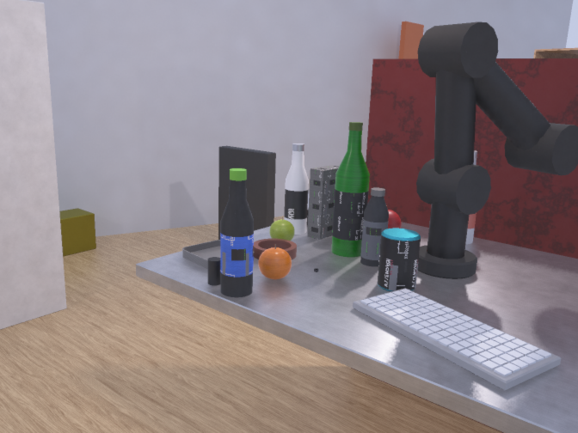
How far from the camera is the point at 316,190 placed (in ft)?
4.36

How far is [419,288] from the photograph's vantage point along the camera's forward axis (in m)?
1.05

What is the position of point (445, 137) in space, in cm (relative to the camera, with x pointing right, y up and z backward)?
(30.9, 15.6, -106.7)

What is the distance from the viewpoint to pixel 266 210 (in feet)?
9.53

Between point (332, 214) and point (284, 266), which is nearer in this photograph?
point (284, 266)

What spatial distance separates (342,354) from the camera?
0.81m

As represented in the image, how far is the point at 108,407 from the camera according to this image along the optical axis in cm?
169.6

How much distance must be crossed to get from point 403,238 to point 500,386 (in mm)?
345

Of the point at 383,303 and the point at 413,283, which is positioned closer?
the point at 383,303

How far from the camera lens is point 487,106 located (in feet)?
3.48

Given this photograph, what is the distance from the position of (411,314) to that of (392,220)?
0.47 meters

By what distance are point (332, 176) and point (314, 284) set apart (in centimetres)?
37.5

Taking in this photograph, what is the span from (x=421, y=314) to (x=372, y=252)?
0.913ft

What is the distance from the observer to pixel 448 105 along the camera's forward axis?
104.3 cm

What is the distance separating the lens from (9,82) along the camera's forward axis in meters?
2.02

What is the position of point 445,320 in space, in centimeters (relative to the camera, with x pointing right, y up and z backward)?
(25.5, -17.0, -87.5)

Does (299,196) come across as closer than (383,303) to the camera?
No
